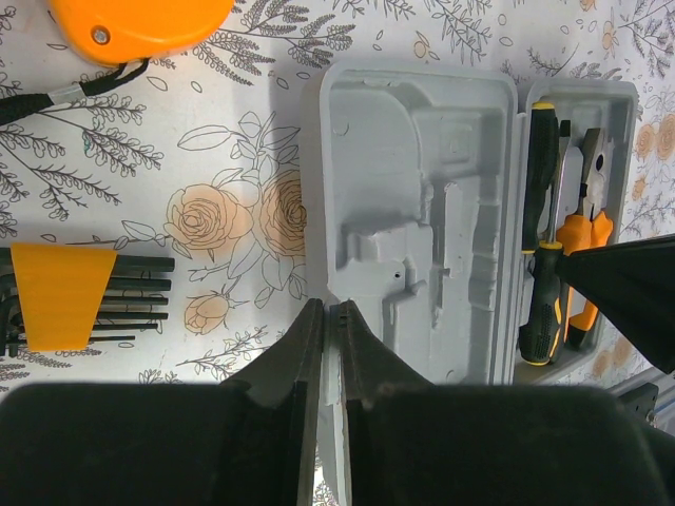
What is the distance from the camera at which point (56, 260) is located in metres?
0.13

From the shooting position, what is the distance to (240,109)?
158 mm

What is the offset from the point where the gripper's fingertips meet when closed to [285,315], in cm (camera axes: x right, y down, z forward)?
(-2.1, 0.8, 3.9)

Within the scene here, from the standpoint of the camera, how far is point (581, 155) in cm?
25.6

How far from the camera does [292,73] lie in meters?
0.17

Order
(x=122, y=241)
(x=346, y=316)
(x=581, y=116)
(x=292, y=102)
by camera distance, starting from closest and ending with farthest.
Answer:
(x=346, y=316), (x=122, y=241), (x=292, y=102), (x=581, y=116)

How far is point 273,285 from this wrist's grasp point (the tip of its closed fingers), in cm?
4.2

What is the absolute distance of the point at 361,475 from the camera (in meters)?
0.06

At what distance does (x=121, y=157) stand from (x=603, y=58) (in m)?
0.31

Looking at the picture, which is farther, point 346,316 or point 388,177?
point 388,177

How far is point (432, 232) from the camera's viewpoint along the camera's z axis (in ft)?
0.68

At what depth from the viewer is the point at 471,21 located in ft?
0.69

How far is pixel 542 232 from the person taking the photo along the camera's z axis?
0.25m

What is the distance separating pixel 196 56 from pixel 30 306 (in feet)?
0.33

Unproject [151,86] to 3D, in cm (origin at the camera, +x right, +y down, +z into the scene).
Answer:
(-6.5, -5.9, 14.0)

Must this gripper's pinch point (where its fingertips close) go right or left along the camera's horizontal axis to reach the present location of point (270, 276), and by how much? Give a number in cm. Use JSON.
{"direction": "left", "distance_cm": 2.7}

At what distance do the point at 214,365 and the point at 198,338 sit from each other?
0.049 ft

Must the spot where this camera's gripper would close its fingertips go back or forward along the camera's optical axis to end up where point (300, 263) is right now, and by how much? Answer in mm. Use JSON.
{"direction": "forward", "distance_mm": 37}

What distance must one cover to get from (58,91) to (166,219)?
5.1cm

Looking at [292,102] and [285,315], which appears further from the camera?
[285,315]

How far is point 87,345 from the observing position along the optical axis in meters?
0.15

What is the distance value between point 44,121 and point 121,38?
38mm

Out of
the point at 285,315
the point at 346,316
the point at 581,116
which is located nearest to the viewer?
the point at 346,316

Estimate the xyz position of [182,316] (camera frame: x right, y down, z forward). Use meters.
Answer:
(-0.063, 0.023, 0.164)

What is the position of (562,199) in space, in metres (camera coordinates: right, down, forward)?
(0.139, -0.037, 0.254)

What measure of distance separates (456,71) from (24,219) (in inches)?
6.91

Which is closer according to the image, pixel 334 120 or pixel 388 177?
pixel 334 120
